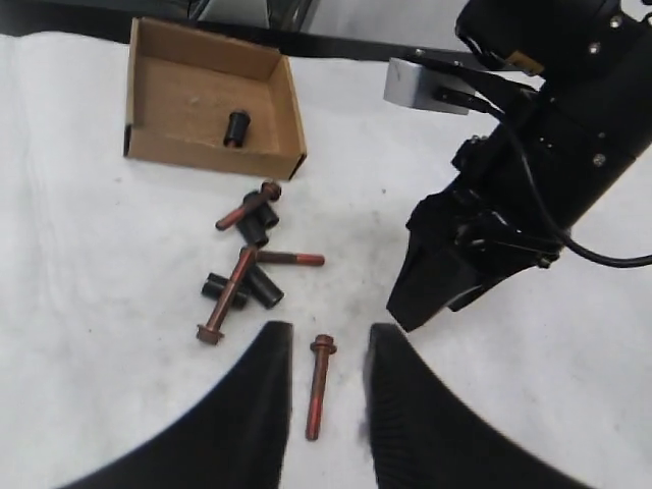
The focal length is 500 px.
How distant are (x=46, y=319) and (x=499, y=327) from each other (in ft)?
1.229

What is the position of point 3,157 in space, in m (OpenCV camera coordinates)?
(-0.243, -0.049, 0.382)

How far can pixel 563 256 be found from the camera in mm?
582

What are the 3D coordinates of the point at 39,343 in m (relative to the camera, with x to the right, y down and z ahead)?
(-0.177, 0.075, 0.313)

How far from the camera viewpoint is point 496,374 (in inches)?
17.29

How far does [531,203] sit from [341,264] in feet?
0.728

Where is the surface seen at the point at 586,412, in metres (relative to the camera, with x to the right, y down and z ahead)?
(0.231, 0.169, 0.452)

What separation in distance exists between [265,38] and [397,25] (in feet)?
2.093

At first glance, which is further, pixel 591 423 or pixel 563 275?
pixel 563 275

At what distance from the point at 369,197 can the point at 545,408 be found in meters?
0.248

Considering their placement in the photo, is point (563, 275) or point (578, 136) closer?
point (578, 136)

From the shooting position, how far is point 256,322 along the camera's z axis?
1.243 ft

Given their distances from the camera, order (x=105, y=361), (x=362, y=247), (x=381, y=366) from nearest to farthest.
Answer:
(x=381, y=366), (x=105, y=361), (x=362, y=247)

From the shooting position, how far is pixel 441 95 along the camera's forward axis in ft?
0.926

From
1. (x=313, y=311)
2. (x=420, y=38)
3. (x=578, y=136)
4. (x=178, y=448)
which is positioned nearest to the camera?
(x=178, y=448)

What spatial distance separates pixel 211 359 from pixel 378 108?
0.389 metres

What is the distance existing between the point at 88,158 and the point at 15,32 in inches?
6.37

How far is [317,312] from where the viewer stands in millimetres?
406

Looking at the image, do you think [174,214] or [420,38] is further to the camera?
[420,38]

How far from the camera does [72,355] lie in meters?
0.316

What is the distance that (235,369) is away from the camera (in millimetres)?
92

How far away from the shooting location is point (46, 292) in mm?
333

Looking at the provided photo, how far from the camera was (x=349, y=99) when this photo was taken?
24.05 inches
